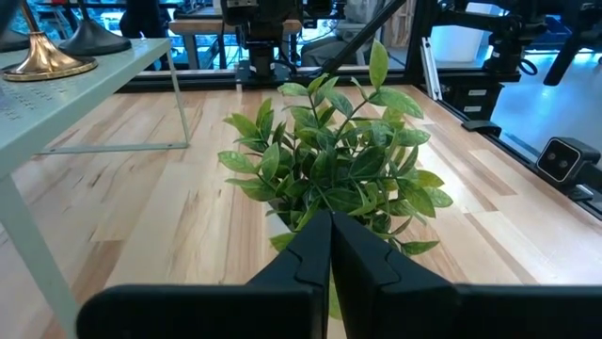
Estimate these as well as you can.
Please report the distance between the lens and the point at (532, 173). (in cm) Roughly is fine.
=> 41 centimeters.
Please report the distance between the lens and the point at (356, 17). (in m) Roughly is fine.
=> Looks like 2.05 meters.
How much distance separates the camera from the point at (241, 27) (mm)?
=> Estimated at 643 millimeters.
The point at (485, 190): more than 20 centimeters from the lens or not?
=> yes
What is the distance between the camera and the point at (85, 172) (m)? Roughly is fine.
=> Its depth is about 0.40 meters.
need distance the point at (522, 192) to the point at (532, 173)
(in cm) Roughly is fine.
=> 6 centimeters or so.
